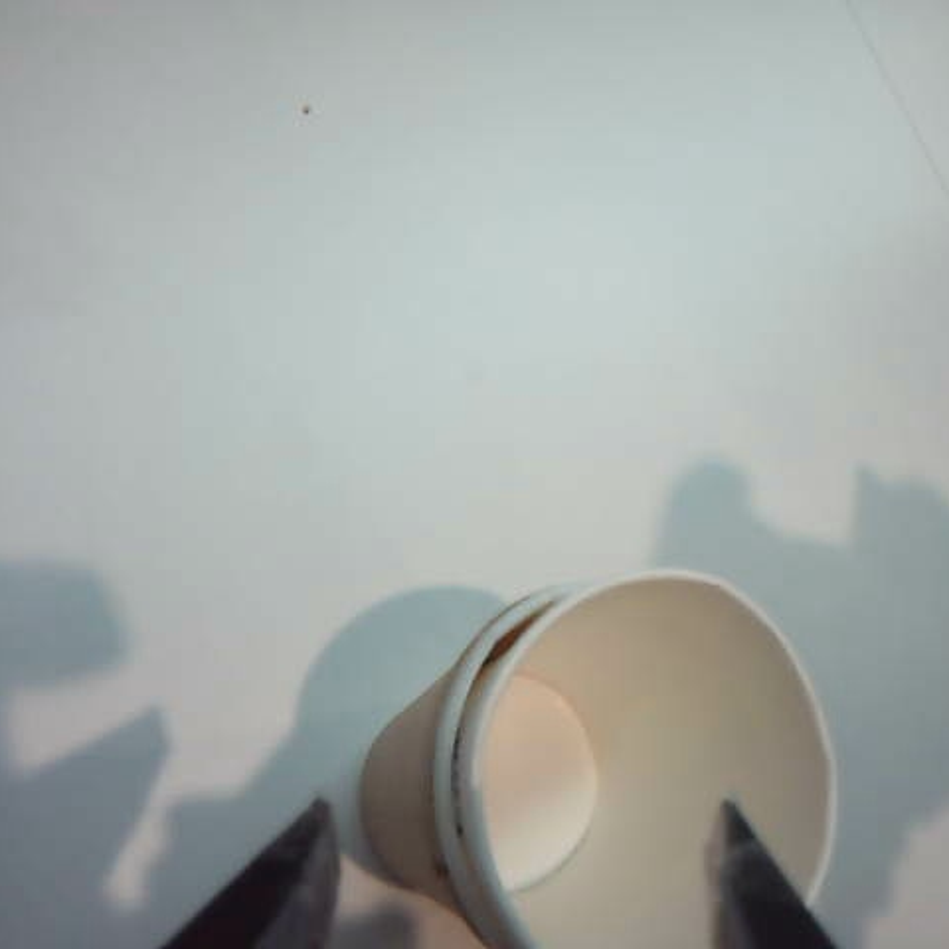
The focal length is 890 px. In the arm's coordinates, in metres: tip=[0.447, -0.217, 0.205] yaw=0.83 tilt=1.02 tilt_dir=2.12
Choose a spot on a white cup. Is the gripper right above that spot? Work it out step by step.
White cup: at (546, 791)
Going straight down, the gripper lands at: (300, 874)
Offset right in the picture ≈ 0.066 m
Offset up in the picture ≈ 0.025 m
Picture right, in the arm's axes = (cos(yaw), sin(yaw)) = (cos(0.83), sin(0.83)) = (0.675, 0.738)
Picture up, in the arm's axes = (-sin(yaw), cos(yaw)) = (-0.738, 0.675)
Move = offset right × picture right + offset up × picture up = 0.066 × (0.675, 0.738) + 0.025 × (-0.738, 0.675) = (0.026, 0.066) m
Target = tip + move = (0.447, -0.217) + (0.026, 0.066) = (0.473, -0.151) m
Length of the move = √(0.026² + 0.066²) = 0.071 m
Lined up (within 0.02 m)? 0.071 ≥ 0.02, so no
